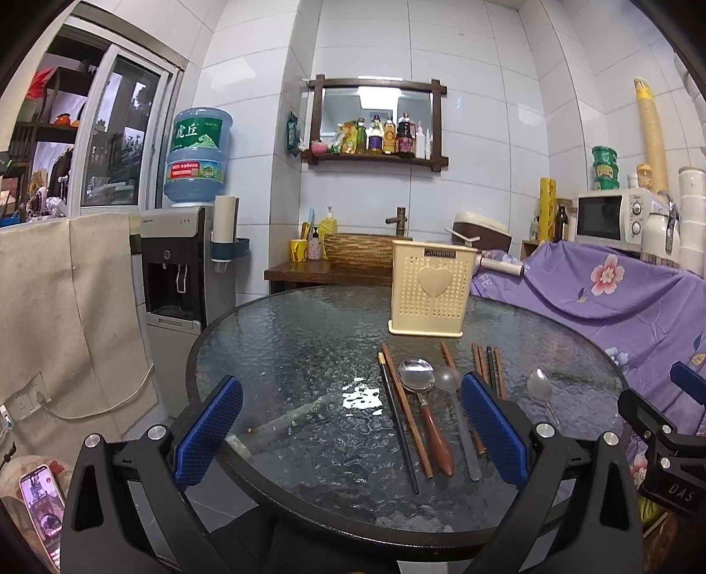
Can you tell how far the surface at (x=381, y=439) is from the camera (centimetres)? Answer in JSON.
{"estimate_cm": 21.8}
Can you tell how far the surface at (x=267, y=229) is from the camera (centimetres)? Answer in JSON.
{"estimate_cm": 105.9}
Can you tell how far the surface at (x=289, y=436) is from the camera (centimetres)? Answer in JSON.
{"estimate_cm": 21.5}
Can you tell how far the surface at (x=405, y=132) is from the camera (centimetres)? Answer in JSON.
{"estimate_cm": 116.7}
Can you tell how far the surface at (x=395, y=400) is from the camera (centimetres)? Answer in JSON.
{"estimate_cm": 27.3}
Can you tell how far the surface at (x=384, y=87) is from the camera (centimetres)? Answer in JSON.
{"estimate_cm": 118.6}
